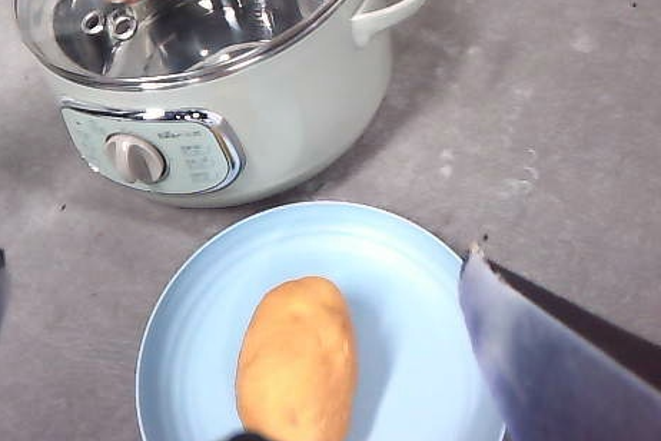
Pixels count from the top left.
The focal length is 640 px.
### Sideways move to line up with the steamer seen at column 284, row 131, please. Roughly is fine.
right by 3 cm

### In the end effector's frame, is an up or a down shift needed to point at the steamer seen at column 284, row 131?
down

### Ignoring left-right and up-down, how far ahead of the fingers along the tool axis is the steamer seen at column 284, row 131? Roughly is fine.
25 cm

